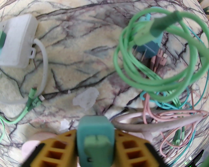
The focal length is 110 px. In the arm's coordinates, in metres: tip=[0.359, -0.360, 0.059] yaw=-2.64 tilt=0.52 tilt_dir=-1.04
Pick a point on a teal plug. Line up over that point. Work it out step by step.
Teal plug: pixel (95, 125)
Going straight down, the gripper lands at: (89, 130)
Offset right in the image ≈ 0.004 m
Offset up in the image ≈ 0.014 m
Image right, in the arm's axes = (cos(yaw), sin(yaw)) = (cos(-2.64), sin(-2.64)) = (-0.877, -0.481)
Image up, in the arm's axes = (-sin(yaw), cos(yaw)) = (0.481, -0.877)
Move = offset right * image right + offset up * image up = 0.004 * (-0.877, -0.481) + 0.014 * (0.481, -0.877) = (0.003, -0.014) m
Goal = tip + move = (0.359, -0.360) + (0.003, -0.014) = (0.362, -0.374) m
Length of the move = sqrt(0.003^2 + (-0.014)^2) = 0.014 m
Lined up before moving (within 0.02 m)? 0.014 < 0.02, so yes
